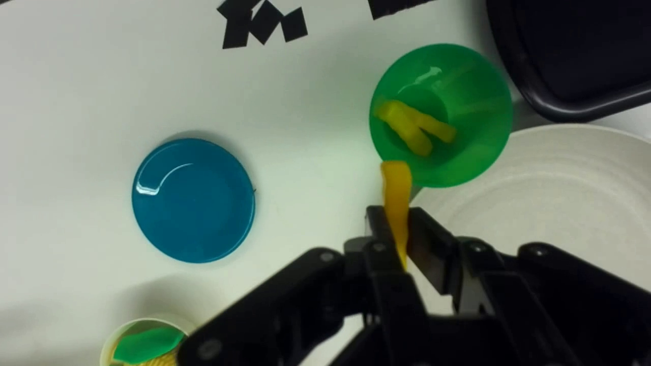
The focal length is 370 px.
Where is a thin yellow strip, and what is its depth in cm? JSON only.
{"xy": [396, 184], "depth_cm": 16.5}
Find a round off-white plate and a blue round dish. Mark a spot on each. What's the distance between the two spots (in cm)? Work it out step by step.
Round off-white plate: at (560, 198), depth ≈ 28.0 cm
Blue round dish: at (193, 200), depth ≈ 29.5 cm
Offset across the image ≈ 28.0 cm
Depth offset = 29.5 - 28.0 = 1.5 cm
Distance = √(offset across the image² + depth offset²) = √(28.0² + 1.5²) = 28.0 cm
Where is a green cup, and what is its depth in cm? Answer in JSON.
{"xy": [473, 147], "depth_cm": 23.3}
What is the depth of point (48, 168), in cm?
30.4
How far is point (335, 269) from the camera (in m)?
0.115
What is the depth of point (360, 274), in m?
0.122
